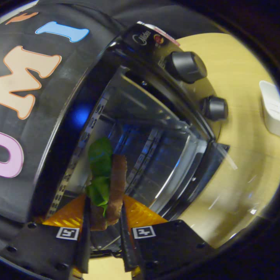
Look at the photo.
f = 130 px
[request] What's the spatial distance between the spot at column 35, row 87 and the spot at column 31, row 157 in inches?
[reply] Around 14.2 in.
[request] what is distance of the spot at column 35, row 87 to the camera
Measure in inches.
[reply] Around 13.4 in.
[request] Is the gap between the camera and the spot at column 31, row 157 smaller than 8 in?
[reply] No.
